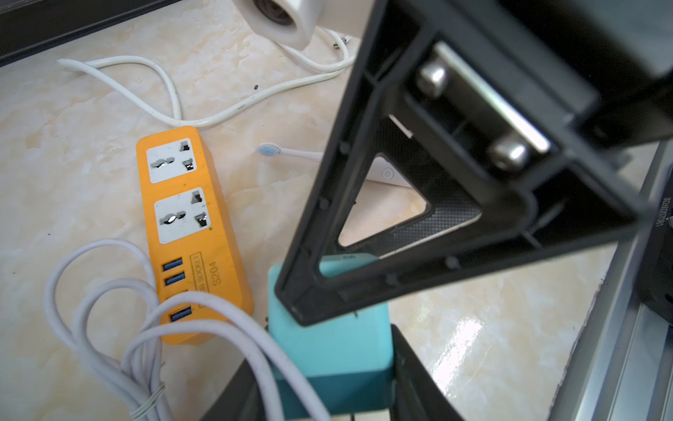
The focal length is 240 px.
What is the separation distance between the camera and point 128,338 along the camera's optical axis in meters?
0.16

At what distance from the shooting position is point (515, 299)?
19.4cm

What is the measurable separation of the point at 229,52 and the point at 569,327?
436mm

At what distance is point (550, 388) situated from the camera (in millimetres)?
169

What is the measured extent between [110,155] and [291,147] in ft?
0.55

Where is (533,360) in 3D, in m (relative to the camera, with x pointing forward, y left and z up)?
(0.176, -0.150, -0.109)

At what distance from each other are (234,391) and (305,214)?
1.91 inches

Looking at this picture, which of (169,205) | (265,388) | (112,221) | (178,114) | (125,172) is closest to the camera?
(265,388)

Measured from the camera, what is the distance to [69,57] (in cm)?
27.4

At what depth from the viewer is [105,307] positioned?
0.17 metres

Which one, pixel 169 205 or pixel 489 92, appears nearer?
pixel 489 92

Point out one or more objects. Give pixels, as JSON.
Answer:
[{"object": "teal USB adapter", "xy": [335, 335]}]

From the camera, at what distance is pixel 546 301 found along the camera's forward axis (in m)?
0.20

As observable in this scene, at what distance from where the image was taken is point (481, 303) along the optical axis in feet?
0.62

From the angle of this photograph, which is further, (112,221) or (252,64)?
(252,64)

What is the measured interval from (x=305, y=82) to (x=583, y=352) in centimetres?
34.6

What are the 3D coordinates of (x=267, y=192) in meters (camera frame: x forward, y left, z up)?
(0.217, 0.061, 0.011)

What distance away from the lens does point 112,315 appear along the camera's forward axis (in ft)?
0.55
